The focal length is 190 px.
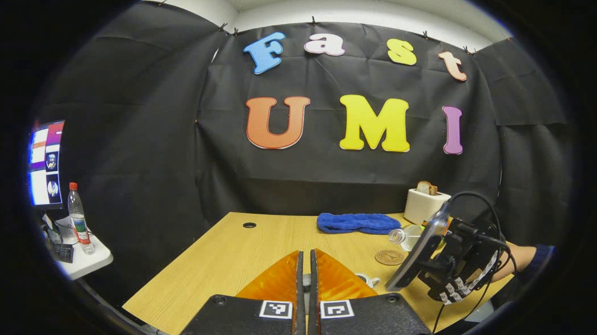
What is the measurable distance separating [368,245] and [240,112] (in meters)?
0.863

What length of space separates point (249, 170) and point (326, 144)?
376 millimetres

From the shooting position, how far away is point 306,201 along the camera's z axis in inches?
31.60

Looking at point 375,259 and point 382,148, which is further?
point 382,148

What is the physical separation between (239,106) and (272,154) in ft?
1.115

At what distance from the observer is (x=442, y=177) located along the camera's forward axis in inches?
27.89

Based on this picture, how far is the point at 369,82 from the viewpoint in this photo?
30.53 inches

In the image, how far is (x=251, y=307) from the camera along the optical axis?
0.187 feet

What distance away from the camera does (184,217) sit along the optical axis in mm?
727

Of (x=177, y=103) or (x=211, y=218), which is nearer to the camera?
(x=177, y=103)

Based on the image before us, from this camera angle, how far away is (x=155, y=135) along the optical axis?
1.982 feet

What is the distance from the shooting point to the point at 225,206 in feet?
2.794

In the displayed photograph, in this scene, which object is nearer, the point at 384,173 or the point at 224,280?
the point at 224,280

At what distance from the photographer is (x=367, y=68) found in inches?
30.55

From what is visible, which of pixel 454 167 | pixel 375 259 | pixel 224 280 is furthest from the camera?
pixel 454 167

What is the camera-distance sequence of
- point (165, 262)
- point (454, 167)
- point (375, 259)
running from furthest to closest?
point (454, 167)
point (165, 262)
point (375, 259)

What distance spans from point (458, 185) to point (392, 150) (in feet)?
1.530

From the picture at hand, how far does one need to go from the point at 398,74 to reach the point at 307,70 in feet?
1.585

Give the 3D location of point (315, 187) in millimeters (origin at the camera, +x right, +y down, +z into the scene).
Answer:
(74, 98, 794)

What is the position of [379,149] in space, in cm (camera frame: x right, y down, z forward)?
(36.5, -9.7, 76.6)

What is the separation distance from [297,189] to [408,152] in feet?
1.832

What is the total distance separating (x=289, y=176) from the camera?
807 millimetres

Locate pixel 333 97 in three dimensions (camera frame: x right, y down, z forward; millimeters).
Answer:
(165, -386, 806)
